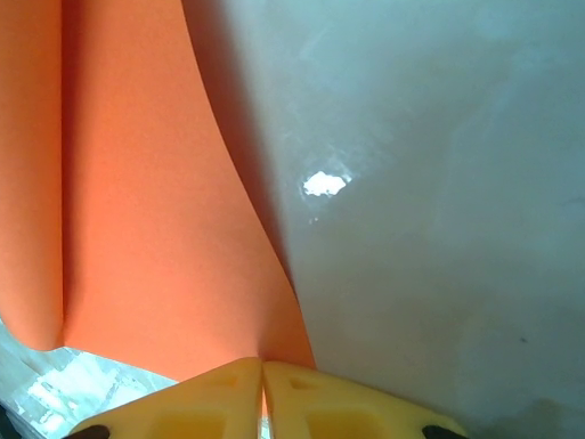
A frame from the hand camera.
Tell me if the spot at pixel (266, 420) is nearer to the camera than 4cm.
No.
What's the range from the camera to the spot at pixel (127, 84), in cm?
6.9cm.
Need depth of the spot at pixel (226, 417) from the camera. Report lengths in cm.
6.7cm.
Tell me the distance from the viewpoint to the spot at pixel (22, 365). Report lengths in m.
0.219m.
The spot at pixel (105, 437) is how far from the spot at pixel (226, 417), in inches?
0.7in.
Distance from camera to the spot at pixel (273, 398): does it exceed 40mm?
Yes.
